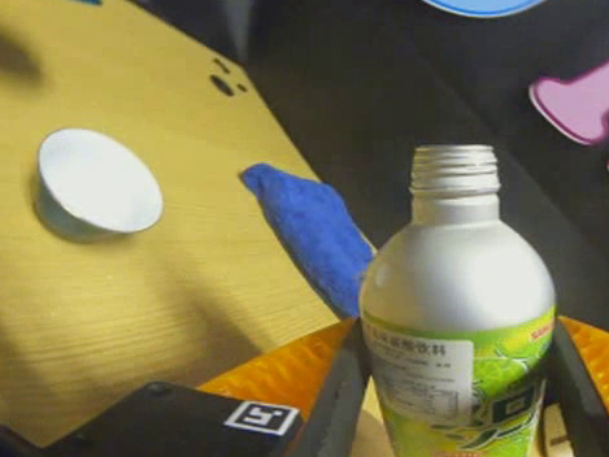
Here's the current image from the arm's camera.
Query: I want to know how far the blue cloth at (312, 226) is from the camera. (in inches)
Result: Close to 16.6 inches.
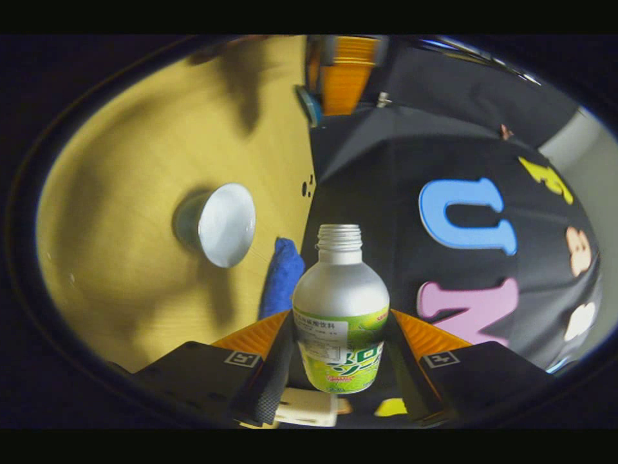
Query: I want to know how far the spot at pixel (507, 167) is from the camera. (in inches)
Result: Close to 18.3 inches.
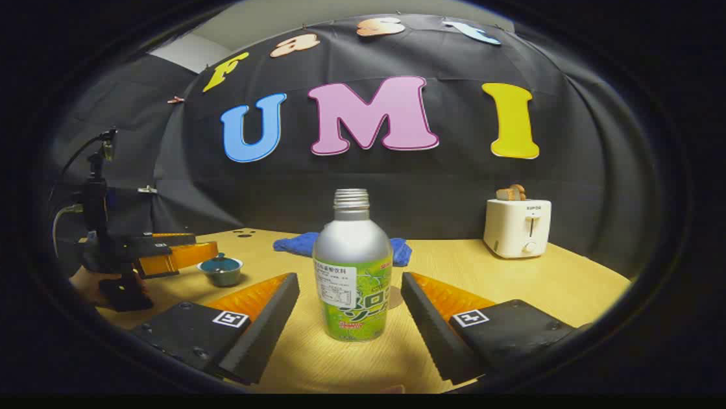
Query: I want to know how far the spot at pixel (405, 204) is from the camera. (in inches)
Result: Close to 22.8 inches.
